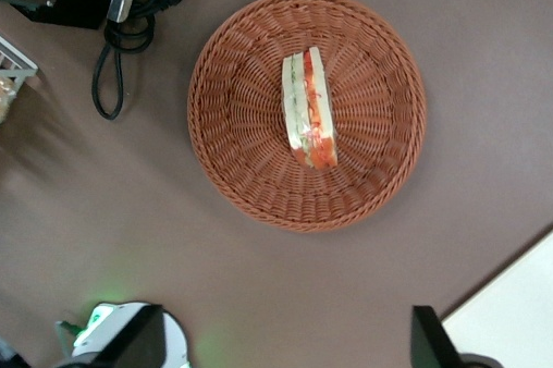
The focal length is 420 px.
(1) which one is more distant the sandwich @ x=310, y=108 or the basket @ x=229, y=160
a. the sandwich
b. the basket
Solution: b. the basket
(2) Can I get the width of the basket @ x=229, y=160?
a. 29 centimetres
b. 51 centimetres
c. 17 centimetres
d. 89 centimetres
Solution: a. 29 centimetres
